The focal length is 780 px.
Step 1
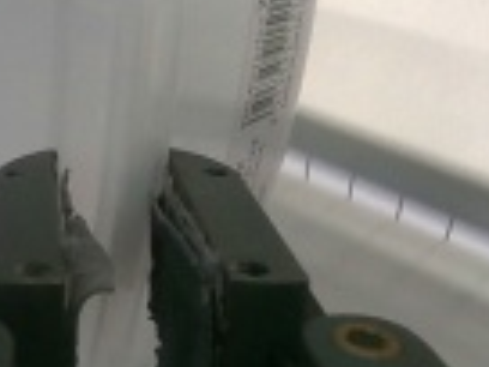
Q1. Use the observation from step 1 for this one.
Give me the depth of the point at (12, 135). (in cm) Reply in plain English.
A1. From the lens, the point at (12, 135) is about 12.4 cm away.

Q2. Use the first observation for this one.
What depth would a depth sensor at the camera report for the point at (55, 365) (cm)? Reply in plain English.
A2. The camera depth at the point at (55, 365) is 7.3 cm.

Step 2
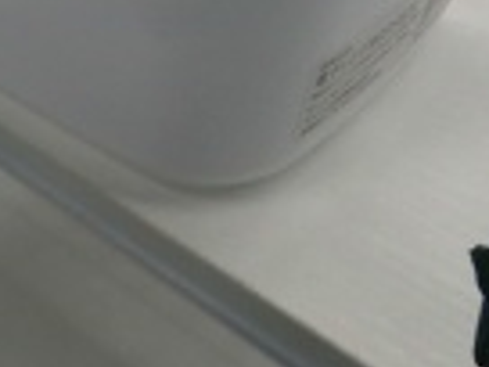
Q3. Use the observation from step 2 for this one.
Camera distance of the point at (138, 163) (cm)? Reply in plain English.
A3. As far as I can tell, the point at (138, 163) is 15.9 cm from the camera.

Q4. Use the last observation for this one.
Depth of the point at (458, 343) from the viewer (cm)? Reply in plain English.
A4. As far as I can tell, the point at (458, 343) is 14.5 cm from the camera.

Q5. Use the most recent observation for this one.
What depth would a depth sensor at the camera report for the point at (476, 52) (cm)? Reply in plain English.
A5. The estimated depth of the point at (476, 52) from the camera is 20.8 cm.

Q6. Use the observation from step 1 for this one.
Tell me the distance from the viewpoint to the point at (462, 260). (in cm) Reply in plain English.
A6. Relative to the camera, the point at (462, 260) sits at a depth of 40.1 cm.

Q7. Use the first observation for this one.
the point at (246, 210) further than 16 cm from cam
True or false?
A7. False

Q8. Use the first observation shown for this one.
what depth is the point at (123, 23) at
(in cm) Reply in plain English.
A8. The camera is separated from the point at (123, 23) by 9.6 cm.

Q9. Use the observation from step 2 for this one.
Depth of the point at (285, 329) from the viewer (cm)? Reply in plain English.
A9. The point at (285, 329) is at a depth of 14.6 cm.

